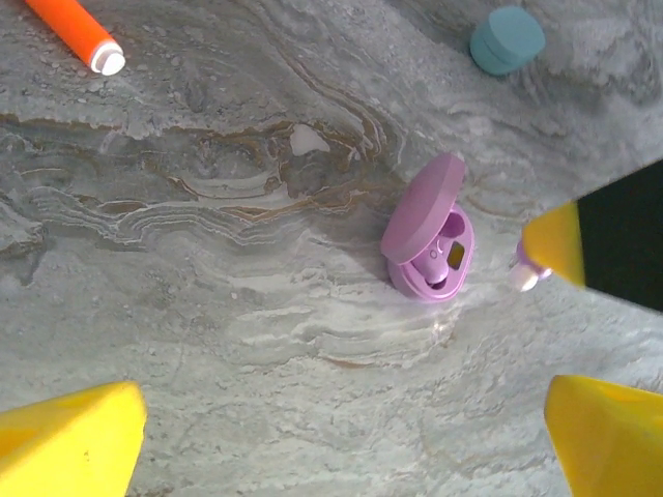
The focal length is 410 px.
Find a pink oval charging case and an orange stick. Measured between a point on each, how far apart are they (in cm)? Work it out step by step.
Pink oval charging case: at (427, 212), depth ≈ 16.5 cm
Orange stick: at (88, 40), depth ≈ 16.3 cm
Offset in the image plane ≈ 15.4 cm
Depth offset = 16.5 - 16.3 = 0.2 cm
Straight-line distance = √(offset in the image plane² + depth offset²) = √(15.4² + 0.2²) = 15.4 cm
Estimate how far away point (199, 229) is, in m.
0.174
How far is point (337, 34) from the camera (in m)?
0.243
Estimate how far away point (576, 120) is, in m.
0.332
